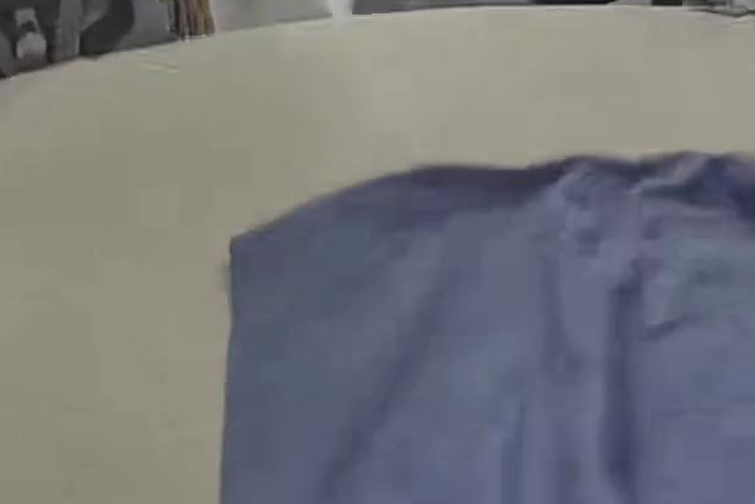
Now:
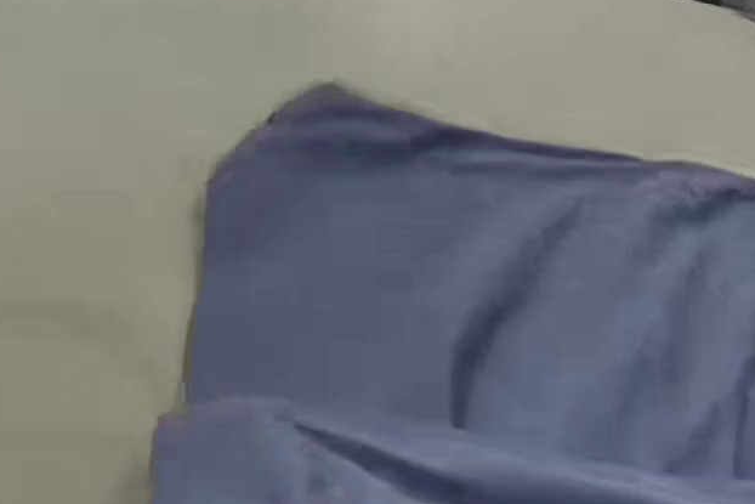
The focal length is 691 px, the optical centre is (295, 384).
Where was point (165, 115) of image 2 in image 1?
[175, 256]
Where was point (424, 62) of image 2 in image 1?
[400, 151]
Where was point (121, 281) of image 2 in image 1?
[165, 430]
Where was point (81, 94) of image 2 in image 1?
[97, 244]
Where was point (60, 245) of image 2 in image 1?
[106, 403]
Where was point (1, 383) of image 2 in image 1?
out of view
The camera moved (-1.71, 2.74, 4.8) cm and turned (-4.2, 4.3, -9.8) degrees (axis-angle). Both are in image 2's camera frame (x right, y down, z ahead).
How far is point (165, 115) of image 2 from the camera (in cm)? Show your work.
Match in image 1: (175, 256)
Lens distortion: too large to triangulate
Depth ≈ 38.4 cm
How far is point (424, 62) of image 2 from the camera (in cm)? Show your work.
Match in image 1: (400, 151)
Lens distortion: too large to triangulate
Depth ≈ 46.5 cm
